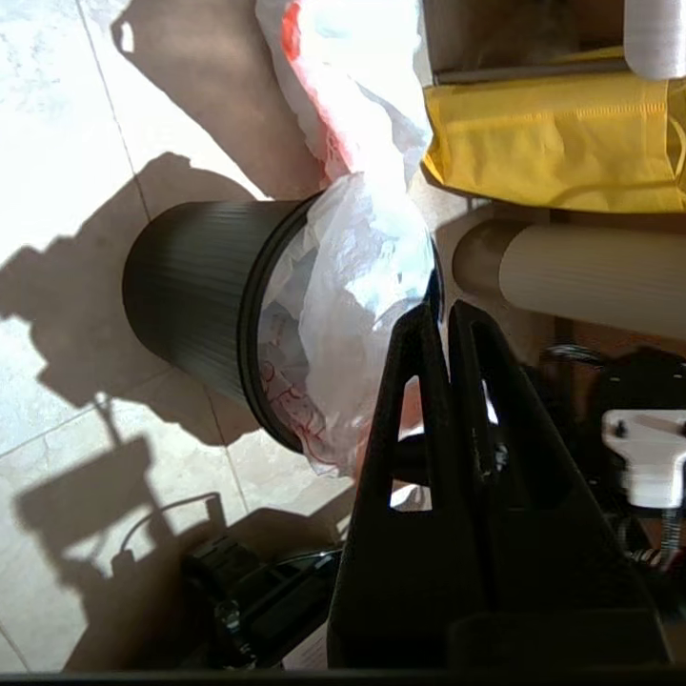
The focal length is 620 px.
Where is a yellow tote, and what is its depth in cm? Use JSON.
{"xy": [583, 141], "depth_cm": 80.1}
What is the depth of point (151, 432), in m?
0.732
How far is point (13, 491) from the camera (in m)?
0.631
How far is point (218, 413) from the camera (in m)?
0.800
